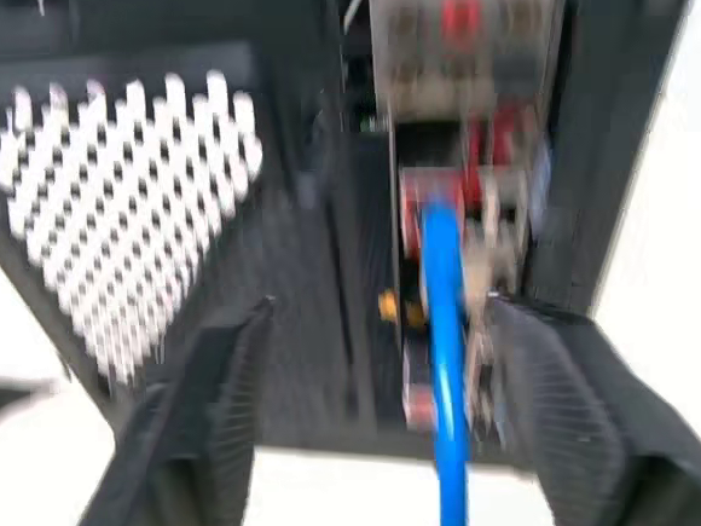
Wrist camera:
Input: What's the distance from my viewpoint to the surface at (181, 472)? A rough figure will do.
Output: 59 mm.
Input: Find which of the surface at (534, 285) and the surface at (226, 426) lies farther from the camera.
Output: The surface at (534, 285).
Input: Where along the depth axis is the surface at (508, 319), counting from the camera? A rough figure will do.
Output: 94 mm.
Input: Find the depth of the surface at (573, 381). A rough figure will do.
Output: 70 mm.
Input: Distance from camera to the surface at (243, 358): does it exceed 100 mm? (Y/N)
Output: N.
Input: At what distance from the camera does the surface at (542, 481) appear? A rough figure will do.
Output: 80 mm.
